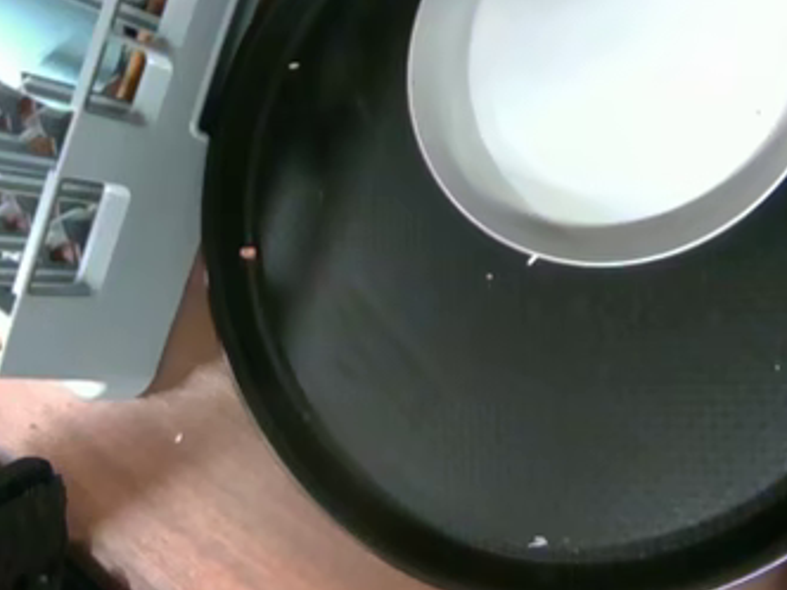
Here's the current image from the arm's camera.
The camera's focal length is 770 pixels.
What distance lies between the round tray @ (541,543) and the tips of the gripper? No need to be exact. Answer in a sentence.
The gap is 28 centimeters.

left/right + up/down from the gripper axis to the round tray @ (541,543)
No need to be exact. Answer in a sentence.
You'd move 5 centimeters to the right and 21 centimeters down.

